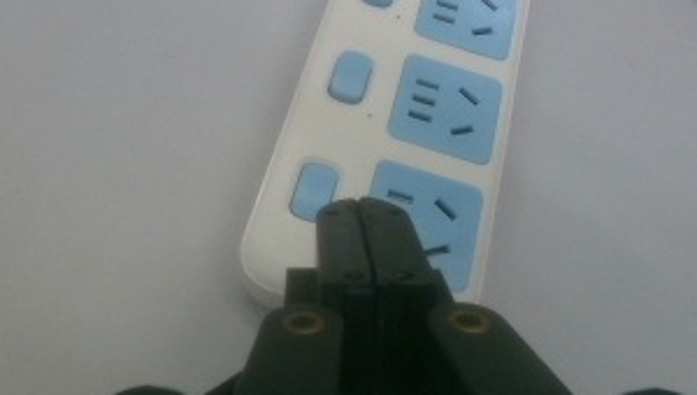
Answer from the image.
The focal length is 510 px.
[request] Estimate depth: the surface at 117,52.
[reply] About 7.4 inches from the camera.
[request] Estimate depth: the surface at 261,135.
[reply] About 7.3 inches from the camera.
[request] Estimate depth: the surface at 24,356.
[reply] About 5.7 inches from the camera.
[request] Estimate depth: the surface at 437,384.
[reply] About 2.8 inches from the camera.
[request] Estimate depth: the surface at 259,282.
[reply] About 5.5 inches from the camera.
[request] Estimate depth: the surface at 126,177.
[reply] About 6.8 inches from the camera.
